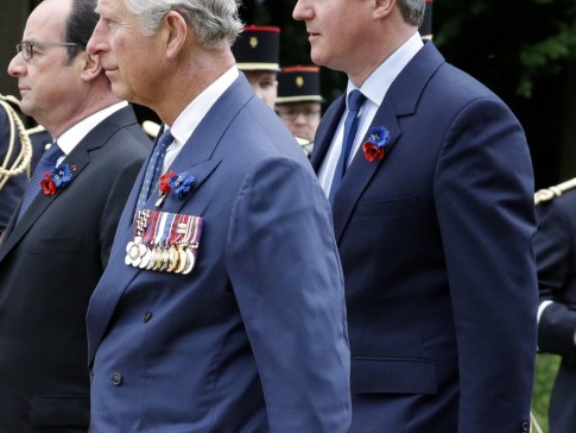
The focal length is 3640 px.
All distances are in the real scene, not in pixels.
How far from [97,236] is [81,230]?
46 millimetres

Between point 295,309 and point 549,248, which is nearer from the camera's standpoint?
point 295,309

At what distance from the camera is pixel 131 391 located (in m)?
7.46

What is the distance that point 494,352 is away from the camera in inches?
337

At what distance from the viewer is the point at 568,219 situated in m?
15.4

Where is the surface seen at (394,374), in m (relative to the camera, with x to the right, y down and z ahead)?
(0.26, 0.38, 8.83)

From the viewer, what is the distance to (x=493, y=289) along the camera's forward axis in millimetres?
8602

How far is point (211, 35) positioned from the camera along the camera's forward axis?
300 inches

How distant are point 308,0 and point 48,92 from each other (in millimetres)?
1022

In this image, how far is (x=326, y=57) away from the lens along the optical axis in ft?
30.4

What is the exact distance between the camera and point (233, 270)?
716 centimetres

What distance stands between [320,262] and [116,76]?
92 cm

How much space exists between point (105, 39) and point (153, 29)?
0.64 m

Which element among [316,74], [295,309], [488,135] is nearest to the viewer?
[295,309]

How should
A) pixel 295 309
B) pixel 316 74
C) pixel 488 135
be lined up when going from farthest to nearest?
pixel 316 74 > pixel 488 135 > pixel 295 309

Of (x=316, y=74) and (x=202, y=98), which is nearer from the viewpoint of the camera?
(x=202, y=98)

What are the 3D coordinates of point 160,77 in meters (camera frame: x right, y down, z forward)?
(-0.27, -0.29, 7.64)

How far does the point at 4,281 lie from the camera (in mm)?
9810

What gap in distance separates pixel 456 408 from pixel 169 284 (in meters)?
1.64

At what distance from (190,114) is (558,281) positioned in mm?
7825

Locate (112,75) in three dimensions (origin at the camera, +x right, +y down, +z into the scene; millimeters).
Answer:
(-387, -310, 8011)

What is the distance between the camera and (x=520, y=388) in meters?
8.67
